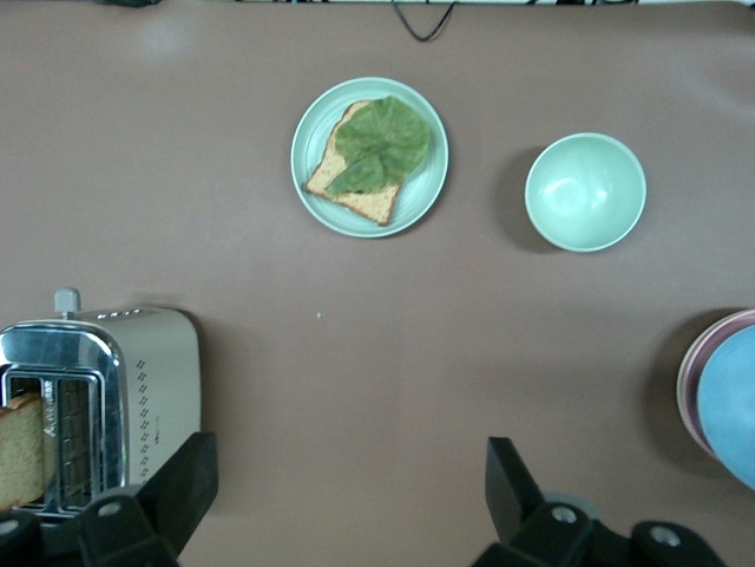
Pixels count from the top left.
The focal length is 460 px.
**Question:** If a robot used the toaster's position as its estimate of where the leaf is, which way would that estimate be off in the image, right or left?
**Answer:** left

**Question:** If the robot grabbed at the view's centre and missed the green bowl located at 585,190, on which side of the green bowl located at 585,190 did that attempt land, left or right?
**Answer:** left

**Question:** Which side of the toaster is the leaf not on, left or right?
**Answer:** left

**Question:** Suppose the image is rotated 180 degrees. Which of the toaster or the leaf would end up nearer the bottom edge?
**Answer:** the leaf

